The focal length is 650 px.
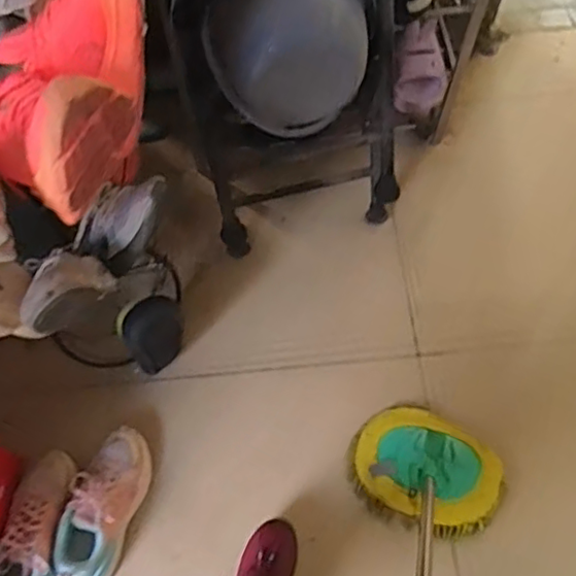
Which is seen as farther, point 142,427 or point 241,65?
point 142,427

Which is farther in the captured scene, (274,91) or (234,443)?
(234,443)

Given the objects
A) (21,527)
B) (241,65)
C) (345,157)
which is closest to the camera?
(241,65)

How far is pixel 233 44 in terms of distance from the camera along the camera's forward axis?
2.935ft

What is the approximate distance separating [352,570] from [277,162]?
0.70 metres

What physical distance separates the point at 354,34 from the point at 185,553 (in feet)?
2.88

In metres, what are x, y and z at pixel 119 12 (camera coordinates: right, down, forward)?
(-0.176, -0.286, 0.661)

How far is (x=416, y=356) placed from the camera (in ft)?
3.97

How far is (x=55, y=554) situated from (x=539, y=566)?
2.617 feet

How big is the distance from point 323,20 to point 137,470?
77.4cm

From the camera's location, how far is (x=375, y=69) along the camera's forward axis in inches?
40.64

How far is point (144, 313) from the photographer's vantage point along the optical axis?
104.5 centimetres

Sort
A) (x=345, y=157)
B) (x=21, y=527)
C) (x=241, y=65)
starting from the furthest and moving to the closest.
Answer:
(x=345, y=157) > (x=21, y=527) > (x=241, y=65)

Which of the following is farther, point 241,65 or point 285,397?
point 285,397

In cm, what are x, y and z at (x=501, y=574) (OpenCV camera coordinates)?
(35.2, 47.3, 108.5)

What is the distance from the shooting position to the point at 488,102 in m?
1.48

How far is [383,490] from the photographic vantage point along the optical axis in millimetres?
1108

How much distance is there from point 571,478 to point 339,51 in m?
0.85

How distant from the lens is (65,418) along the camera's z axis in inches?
45.73

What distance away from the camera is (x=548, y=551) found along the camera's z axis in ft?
3.71

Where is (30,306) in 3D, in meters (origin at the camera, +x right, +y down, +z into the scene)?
(-0.302, 0.021, 0.759)

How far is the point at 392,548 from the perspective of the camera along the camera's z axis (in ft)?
3.53

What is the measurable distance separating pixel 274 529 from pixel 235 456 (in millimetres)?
149
